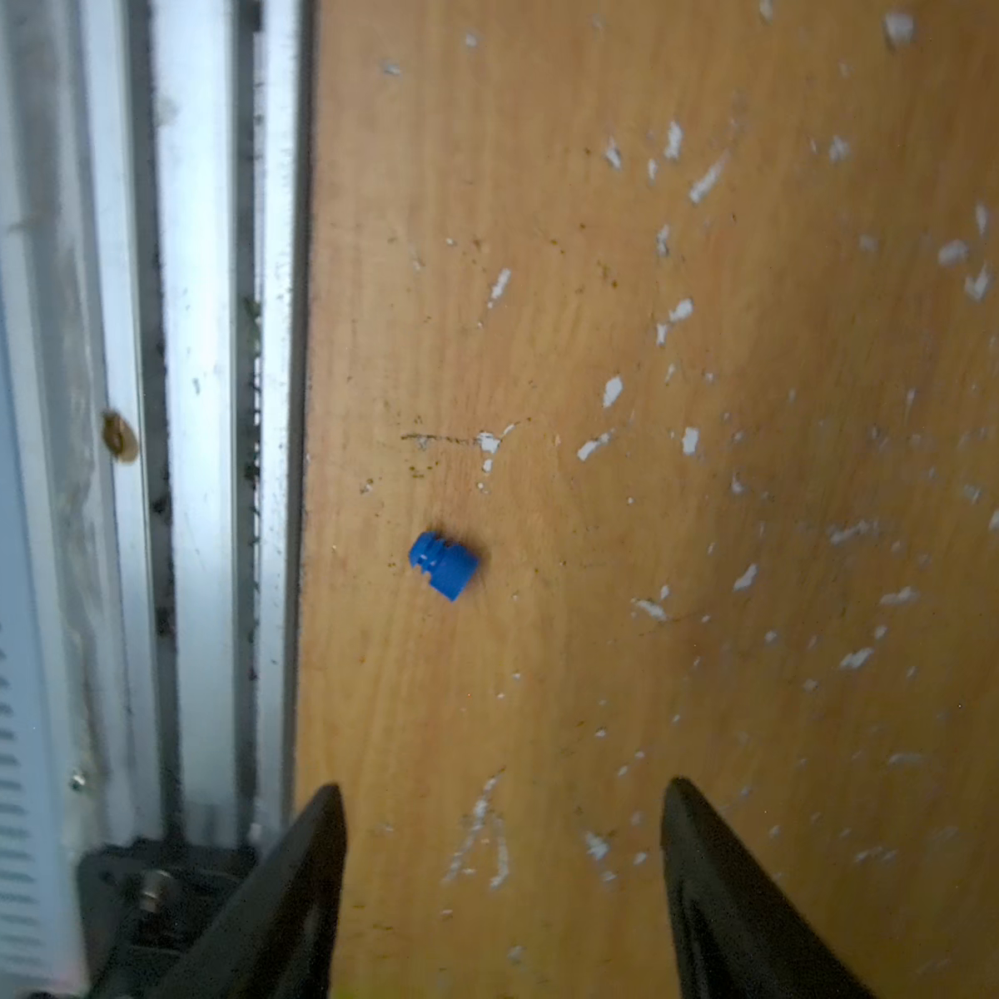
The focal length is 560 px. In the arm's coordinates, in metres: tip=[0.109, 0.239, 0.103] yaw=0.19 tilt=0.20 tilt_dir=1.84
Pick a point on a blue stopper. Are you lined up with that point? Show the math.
Blue stopper: pixel (438, 556)
Where the gripper would land: (497, 570)
Offset right in the picture: about -0.020 m
Offset up in the picture: about 0.006 m
Picture right, in the arm's axes = (cos(yaw), sin(yaw)) = (cos(0.19), sin(0.19)) = (0.982, 0.189)
Picture up, in the arm's axes = (-sin(yaw), cos(yaw)) = (-0.189, 0.982)
Move = offset right * picture right + offset up * picture up = -0.020 * (0.982, 0.189) + 0.006 * (-0.189, 0.982) = (-0.021, 0.002) m
Goal = tip + move = (0.109, 0.239) + (-0.021, 0.002) = (0.088, 0.241) m
Length of the move = sqrt((-0.021)^2 + 0.002^2) = 0.021 m
Lined up (within 0.02 m)? 0.021 >= 0.02, so no
